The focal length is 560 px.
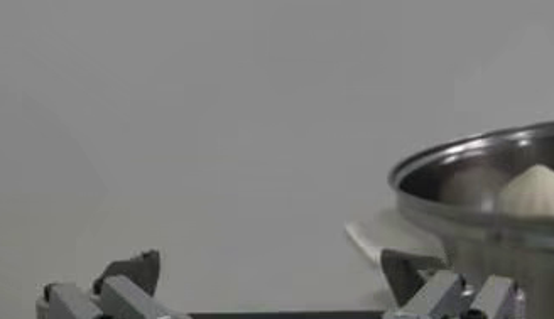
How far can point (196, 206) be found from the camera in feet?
2.217

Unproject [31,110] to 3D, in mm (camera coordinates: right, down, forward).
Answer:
(-291, -58, 636)

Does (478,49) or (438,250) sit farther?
(478,49)

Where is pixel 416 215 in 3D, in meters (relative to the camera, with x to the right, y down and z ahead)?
(0.086, 0.034, 0.355)

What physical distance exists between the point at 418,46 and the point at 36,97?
1.501 ft

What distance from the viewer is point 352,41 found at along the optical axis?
66.0cm

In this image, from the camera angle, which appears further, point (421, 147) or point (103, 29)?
point (421, 147)

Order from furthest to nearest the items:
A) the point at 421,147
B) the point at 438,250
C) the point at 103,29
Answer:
the point at 421,147
the point at 103,29
the point at 438,250

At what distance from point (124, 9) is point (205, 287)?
0.351m

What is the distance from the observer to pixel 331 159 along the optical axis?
682 mm

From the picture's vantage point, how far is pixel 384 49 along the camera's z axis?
0.666 m

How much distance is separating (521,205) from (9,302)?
58.6 cm

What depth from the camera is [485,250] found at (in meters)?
0.310

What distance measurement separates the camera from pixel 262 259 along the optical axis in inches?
27.40

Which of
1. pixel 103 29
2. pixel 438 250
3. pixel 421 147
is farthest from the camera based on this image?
pixel 421 147

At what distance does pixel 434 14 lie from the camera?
664 millimetres

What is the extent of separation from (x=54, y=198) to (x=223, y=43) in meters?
0.276

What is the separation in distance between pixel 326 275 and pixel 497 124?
0.282 meters

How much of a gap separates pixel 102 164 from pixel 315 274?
0.967 ft

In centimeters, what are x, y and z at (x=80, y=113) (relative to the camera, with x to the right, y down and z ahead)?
(-23.4, -5.4, 64.2)

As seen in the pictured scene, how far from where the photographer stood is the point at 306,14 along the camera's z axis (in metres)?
0.649

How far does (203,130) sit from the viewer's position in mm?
660

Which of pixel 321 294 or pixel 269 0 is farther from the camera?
pixel 321 294
